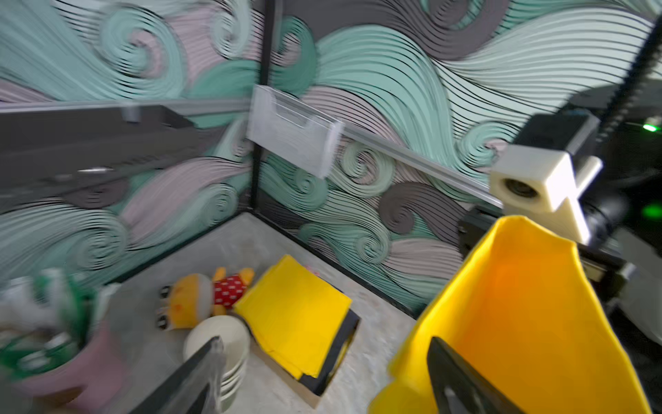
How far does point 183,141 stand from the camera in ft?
1.449

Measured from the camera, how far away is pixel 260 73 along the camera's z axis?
2.352 ft

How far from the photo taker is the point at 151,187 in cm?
59.2

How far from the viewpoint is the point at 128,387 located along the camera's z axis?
0.431 meters

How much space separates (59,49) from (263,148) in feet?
1.709

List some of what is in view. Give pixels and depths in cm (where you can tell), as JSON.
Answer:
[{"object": "clear holder", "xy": [293, 143]}, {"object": "stacked cups", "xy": [229, 333], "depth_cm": 37.4}]

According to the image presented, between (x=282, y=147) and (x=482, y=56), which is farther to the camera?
(x=282, y=147)

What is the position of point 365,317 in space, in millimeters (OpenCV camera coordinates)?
(117, 286, 678)

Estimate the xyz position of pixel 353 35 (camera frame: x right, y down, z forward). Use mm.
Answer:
(69, -417, 581)

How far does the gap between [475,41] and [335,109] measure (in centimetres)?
34.7

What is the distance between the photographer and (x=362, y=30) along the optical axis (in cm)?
56.8

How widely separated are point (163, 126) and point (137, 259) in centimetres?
36.6

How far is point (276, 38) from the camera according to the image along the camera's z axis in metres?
0.670

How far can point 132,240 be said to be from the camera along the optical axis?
608 mm

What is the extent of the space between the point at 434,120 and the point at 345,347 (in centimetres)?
56.7

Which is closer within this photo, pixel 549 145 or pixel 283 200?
pixel 549 145

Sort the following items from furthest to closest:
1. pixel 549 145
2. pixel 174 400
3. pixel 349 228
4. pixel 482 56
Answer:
1. pixel 349 228
2. pixel 482 56
3. pixel 549 145
4. pixel 174 400

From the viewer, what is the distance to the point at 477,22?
47.2cm
